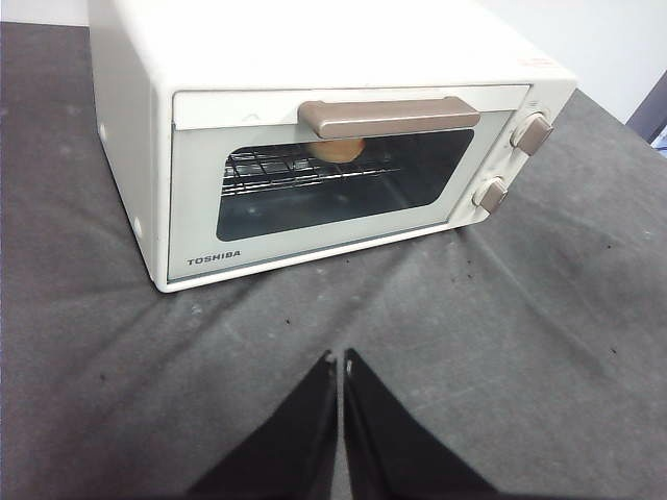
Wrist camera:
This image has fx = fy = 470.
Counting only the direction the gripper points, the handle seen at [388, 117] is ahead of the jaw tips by 0.19 m.
